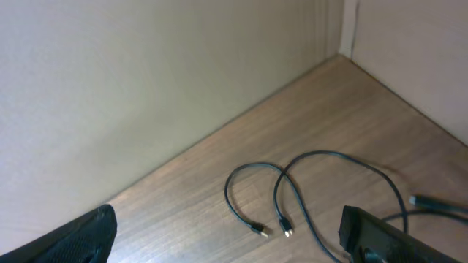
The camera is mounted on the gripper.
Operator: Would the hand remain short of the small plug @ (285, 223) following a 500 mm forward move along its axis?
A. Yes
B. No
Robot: B
